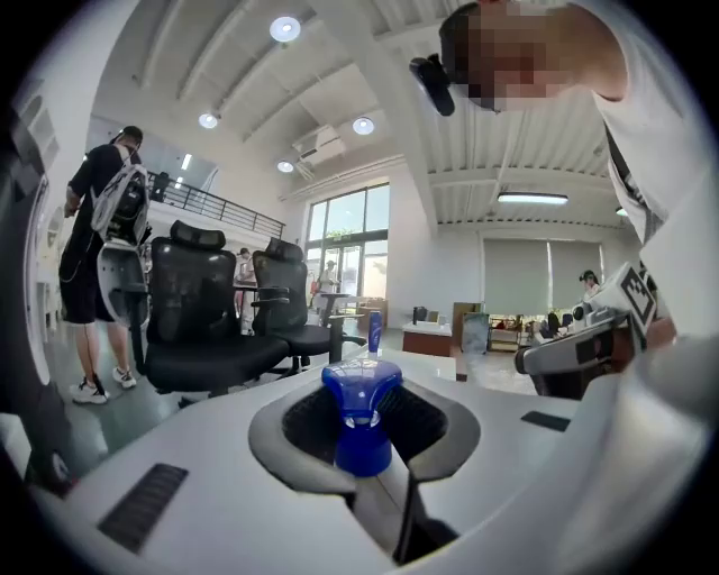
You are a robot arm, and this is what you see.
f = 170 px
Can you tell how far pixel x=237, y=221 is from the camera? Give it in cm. 476 cm
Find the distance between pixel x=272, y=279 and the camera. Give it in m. 1.21 m
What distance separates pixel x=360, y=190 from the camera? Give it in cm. 537 cm
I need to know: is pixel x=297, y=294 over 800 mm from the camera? yes
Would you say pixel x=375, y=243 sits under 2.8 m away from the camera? no
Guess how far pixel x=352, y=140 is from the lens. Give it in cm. 446 cm
